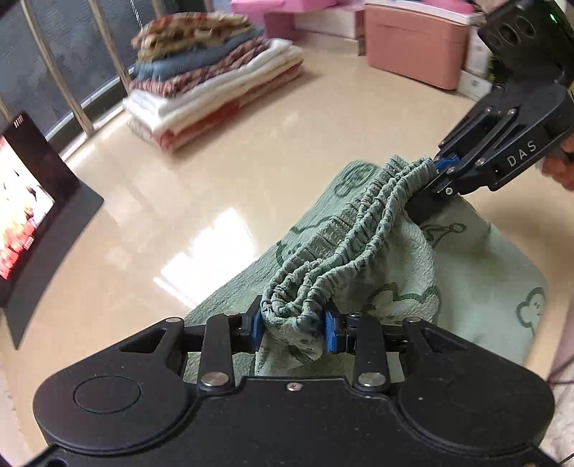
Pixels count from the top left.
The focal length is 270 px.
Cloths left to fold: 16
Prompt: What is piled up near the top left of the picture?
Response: A stack of folded cloths

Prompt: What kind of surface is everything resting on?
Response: A shiny beige tabletop

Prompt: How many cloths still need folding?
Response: 16 cloths

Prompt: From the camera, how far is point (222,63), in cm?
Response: 31.9 cm.

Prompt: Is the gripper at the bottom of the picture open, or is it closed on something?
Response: It is closed, pinching a bunched-up piece of fabric.

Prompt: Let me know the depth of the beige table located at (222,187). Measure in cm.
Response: 28.8 cm.

